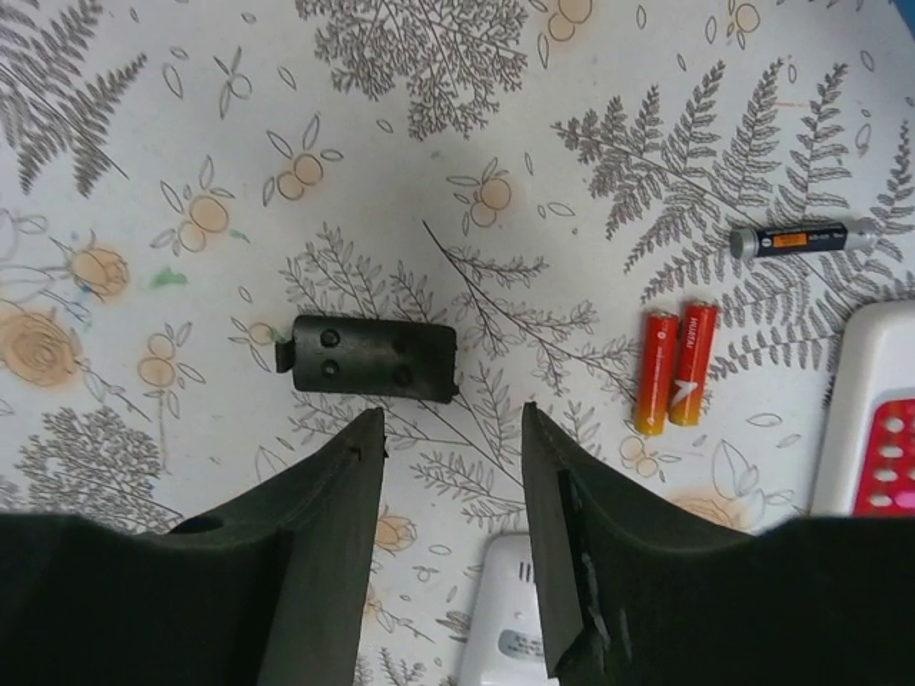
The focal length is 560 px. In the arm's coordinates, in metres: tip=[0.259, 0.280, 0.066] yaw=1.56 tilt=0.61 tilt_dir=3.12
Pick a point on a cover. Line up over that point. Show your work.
Cover: pixel (375, 359)
Where the gripper would land: (454, 370)
Offset right in the image ≈ -0.026 m
Offset up in the image ≈ 0.005 m
Image right, in the arm's axes = (cos(yaw), sin(yaw)) = (cos(1.56), sin(1.56)) = (0.011, 1.000)
Image up, in the arm's axes = (-sin(yaw), cos(yaw)) = (-1.000, 0.011)
Move = offset right × image right + offset up × image up = -0.026 × (0.011, 1.000) + 0.005 × (-1.000, 0.011) = (-0.005, -0.026) m
Goal = tip + move = (0.259, 0.280) + (-0.005, -0.026) = (0.254, 0.254) m
Length of the move = √((-0.005)² + (-0.026)²) = 0.026 m
Lined up before moving (within 0.02 m)? 0.026 ≥ 0.02, so no
